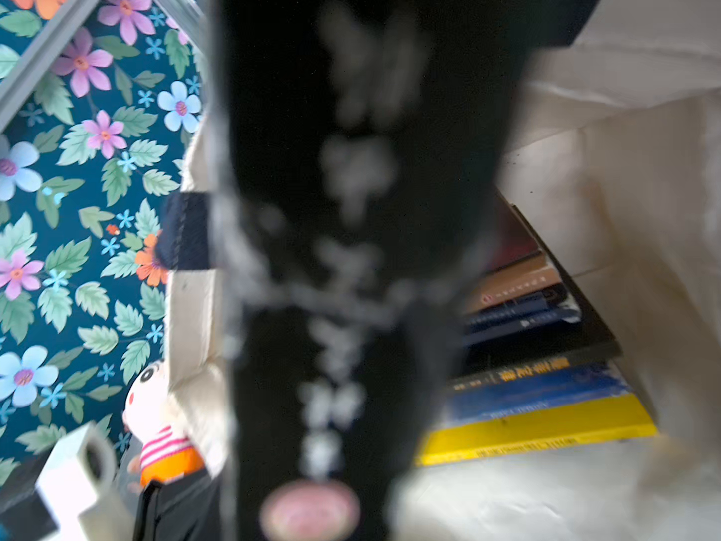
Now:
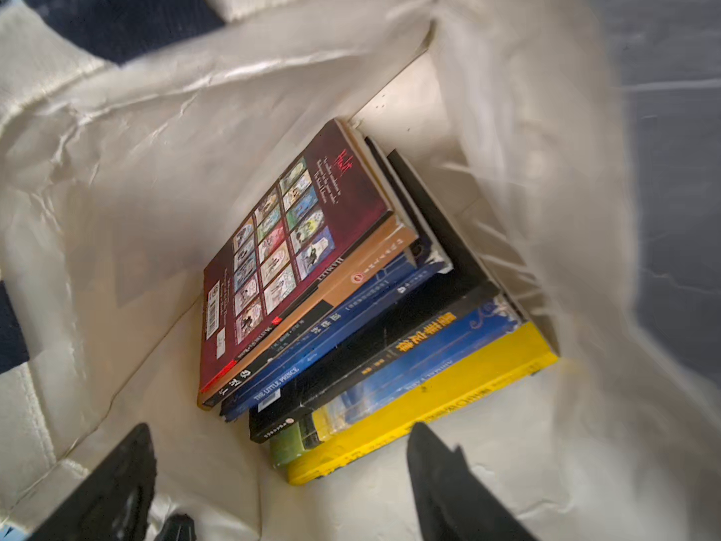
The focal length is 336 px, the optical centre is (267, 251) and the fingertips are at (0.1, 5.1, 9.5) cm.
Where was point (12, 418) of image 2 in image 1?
[193, 311]
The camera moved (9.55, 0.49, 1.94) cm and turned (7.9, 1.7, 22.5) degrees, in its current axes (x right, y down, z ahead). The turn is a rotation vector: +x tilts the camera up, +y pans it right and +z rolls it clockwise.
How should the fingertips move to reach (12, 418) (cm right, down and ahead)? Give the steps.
Match in image 1: (193, 311)
Lens distortion: small
With the camera's turn undone = (193, 311) rotated by (-7.9, -1.7, -22.5) degrees = (219, 387)
Parallax in x = 219 - 12 = 207 px
Pixels from centre = 219 - 267 = -48 px
Depth = (focal length × move right - pixels from centre × move ahead) / parallax = (336 × 9.55 - (-48) × 1.94) / 207 = (3208.8 - (-93.12)) / 207 = 3301.92 / 207 = 16.0 cm
Right of the camera ≈ -12.3 cm
Down from the camera ≈ 7.4 cm
From the fingertips = (right, down, depth) - fingertips = (-12.3, 7.4, 16.0) - (0.1, 5.1, 9.5) = (-12.4, 2.3, 6.5) cm
Between the fingers? no
